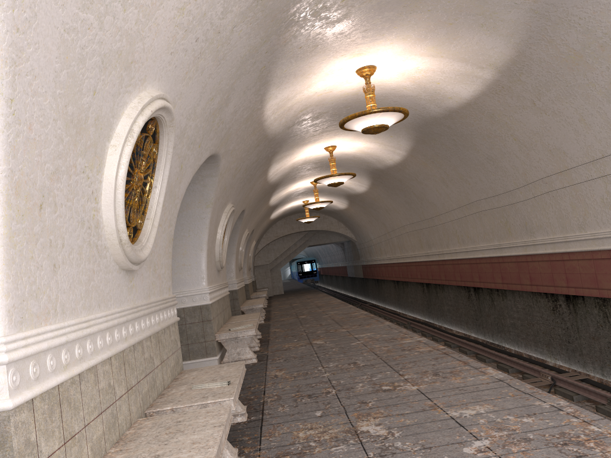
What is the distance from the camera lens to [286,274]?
64.3 m

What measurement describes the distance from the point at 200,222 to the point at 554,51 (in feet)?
16.8

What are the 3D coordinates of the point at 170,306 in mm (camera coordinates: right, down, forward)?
(-1266, 732, 4978)

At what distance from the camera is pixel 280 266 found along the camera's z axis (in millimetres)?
28924

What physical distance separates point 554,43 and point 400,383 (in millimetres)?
4158

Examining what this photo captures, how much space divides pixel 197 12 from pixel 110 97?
1.05 metres

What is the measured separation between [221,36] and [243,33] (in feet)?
1.41

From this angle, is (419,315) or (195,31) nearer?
(195,31)

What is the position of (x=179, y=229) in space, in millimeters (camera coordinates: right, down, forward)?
(-1858, 13, 7790)

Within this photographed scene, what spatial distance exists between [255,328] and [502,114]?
16.4ft

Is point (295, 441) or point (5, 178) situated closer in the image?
point (5, 178)

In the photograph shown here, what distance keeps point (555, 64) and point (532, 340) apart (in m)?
5.69

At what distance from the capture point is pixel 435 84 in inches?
320

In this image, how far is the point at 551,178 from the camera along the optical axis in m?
8.13

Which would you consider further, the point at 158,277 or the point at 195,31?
the point at 158,277

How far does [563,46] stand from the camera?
596 cm

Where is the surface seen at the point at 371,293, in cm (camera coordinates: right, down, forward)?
(330, 324, 2649)

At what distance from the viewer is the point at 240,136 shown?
7.17 meters

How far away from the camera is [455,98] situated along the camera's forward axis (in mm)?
8374

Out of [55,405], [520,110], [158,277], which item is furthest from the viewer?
[520,110]

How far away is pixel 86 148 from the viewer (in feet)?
8.89

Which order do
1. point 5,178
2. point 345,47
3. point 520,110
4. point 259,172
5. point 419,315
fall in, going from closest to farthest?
point 5,178 < point 345,47 < point 520,110 < point 259,172 < point 419,315

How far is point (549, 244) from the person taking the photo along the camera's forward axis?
874cm
